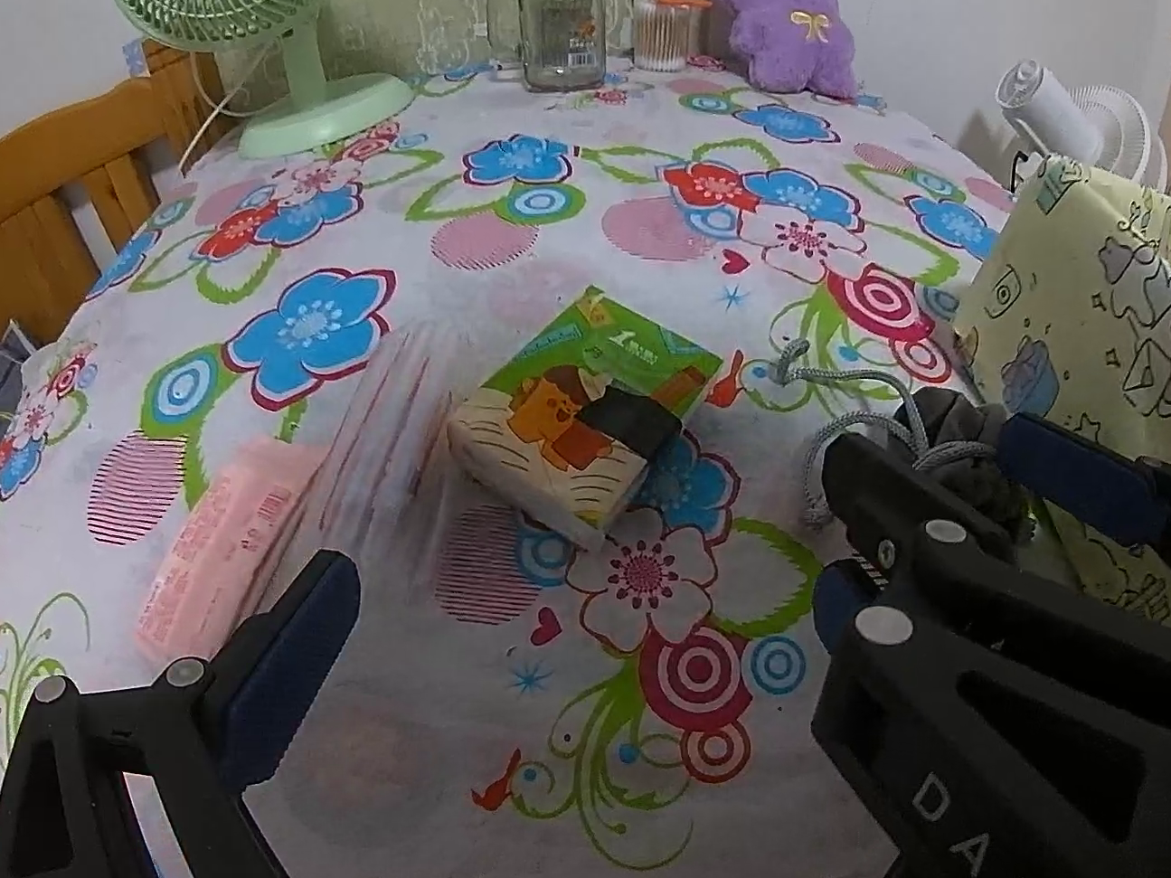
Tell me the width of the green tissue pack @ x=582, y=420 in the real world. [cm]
approx. 5.0 cm
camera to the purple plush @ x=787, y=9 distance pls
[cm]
approx. 40.3 cm
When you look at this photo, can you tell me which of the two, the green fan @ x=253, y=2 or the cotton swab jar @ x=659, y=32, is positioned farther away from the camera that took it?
the cotton swab jar
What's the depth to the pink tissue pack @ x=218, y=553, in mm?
approx. 140 mm
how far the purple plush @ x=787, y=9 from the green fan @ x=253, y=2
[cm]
approx. 45.2 cm
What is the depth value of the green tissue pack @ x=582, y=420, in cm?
approx. 15.1 cm
